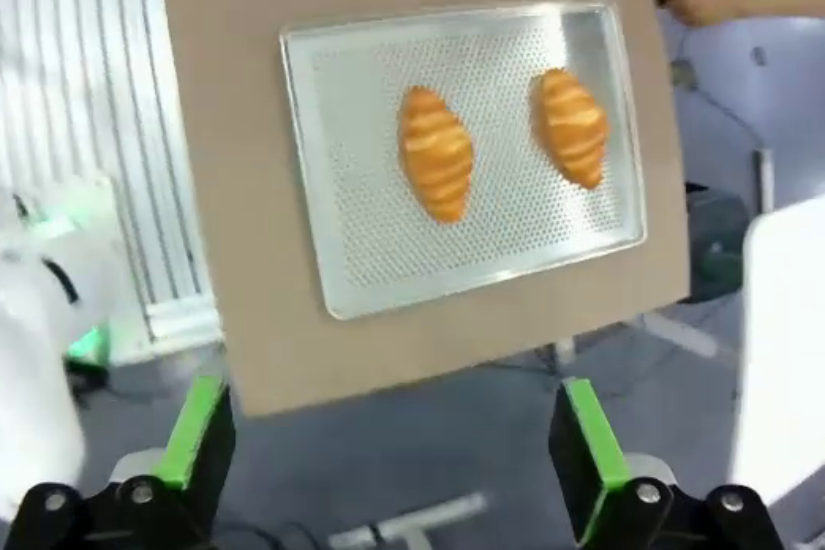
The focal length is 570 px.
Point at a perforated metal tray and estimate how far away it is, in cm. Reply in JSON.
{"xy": [386, 258], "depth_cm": 60.6}
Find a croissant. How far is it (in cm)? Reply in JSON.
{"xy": [435, 144], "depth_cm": 56.2}
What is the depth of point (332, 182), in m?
0.585
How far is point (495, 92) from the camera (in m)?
0.621
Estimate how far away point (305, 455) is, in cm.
154.7
